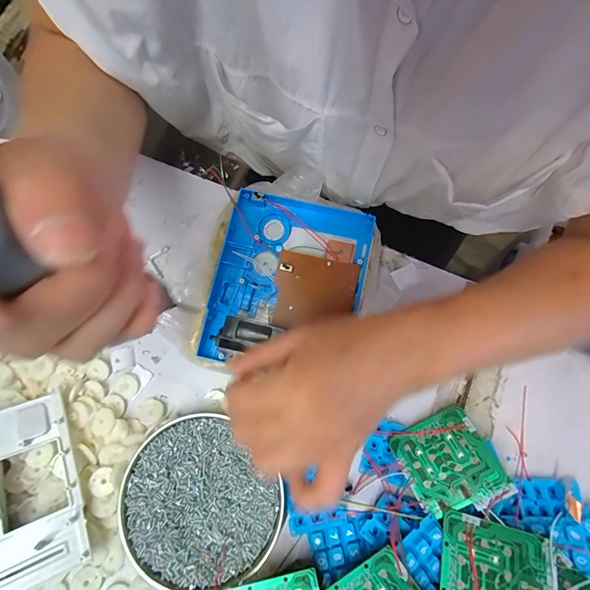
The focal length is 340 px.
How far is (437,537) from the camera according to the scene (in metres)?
0.258

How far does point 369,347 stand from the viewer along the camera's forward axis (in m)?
0.197

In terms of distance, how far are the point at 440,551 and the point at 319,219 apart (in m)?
0.291

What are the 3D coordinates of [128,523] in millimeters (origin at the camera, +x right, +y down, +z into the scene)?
(-139, 192, 282)

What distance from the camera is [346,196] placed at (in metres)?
0.364

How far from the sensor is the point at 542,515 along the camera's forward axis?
0.914ft

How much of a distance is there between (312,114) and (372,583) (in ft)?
1.229

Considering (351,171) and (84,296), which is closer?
(84,296)

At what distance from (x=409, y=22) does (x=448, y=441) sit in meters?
0.311

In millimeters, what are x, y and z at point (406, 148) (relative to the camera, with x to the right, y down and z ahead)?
(91, -119, 275)

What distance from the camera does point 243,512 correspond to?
0.294 meters

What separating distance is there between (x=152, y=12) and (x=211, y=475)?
0.375m

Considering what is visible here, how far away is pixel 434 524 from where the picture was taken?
0.263 meters

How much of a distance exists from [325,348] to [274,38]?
231 mm

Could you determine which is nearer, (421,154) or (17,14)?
(421,154)

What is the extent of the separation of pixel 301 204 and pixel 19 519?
1.238ft

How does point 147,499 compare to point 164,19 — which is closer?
point 164,19

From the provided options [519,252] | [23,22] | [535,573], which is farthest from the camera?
[519,252]

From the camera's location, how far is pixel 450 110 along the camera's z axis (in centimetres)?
24.3

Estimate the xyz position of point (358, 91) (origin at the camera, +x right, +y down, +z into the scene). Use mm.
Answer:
(49, -159, 263)

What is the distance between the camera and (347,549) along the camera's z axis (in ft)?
0.935

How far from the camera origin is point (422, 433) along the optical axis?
299mm

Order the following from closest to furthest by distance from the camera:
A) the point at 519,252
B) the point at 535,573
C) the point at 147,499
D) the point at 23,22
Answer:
the point at 535,573, the point at 147,499, the point at 23,22, the point at 519,252
